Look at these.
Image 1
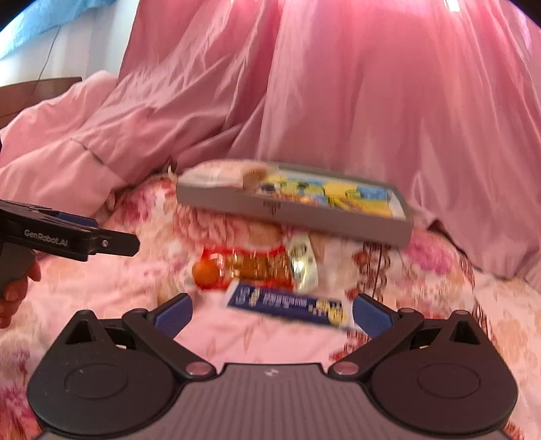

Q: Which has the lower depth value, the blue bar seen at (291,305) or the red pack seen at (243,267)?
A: blue bar
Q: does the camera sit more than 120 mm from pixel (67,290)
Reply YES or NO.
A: YES
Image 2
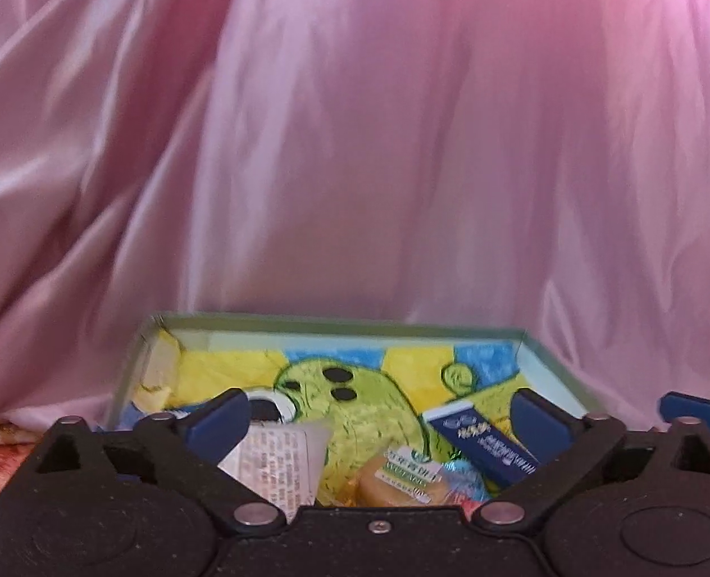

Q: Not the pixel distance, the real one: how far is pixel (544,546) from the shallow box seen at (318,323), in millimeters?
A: 303
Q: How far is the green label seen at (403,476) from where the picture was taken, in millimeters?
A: 196
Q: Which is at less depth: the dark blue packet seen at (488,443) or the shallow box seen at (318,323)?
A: dark blue packet
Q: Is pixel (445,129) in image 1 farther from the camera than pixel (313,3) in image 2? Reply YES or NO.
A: YES
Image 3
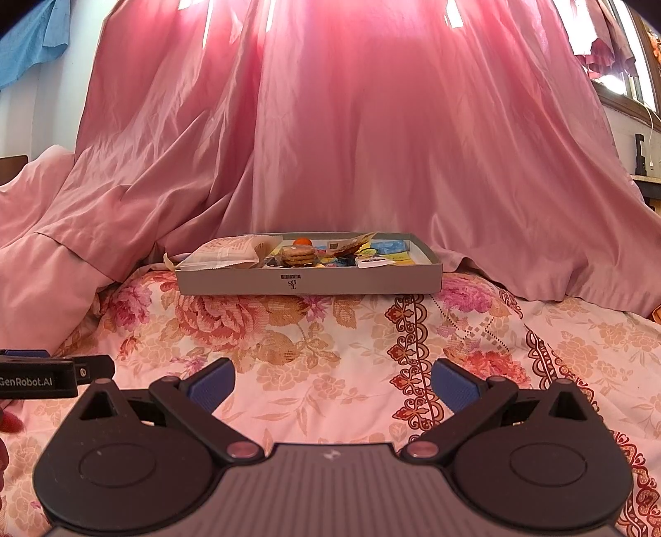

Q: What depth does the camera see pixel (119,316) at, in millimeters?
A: 401
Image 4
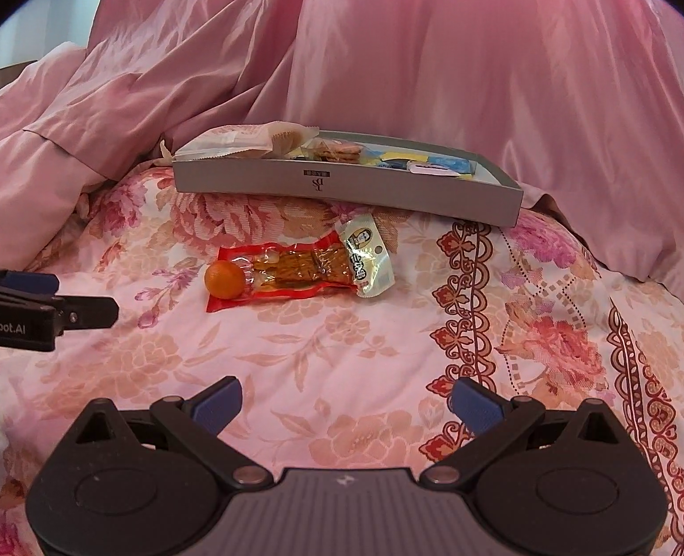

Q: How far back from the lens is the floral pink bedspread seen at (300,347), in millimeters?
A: 226
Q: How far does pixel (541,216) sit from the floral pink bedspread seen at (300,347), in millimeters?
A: 284
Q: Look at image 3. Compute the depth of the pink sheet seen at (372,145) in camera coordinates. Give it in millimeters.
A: 565
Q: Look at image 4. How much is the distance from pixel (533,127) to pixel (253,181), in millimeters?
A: 453
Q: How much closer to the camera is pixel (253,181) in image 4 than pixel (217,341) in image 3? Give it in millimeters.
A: 91
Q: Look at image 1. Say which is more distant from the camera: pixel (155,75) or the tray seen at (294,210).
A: pixel (155,75)
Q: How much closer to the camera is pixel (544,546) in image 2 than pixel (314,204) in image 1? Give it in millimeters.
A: 246
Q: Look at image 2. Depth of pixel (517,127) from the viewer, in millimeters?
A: 368
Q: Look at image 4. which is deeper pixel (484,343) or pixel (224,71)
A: pixel (224,71)
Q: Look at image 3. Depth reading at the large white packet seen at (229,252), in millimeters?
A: 345
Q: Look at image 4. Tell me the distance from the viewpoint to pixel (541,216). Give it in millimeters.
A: 305
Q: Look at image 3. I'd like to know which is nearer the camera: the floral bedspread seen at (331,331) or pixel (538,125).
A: floral bedspread seen at (331,331)
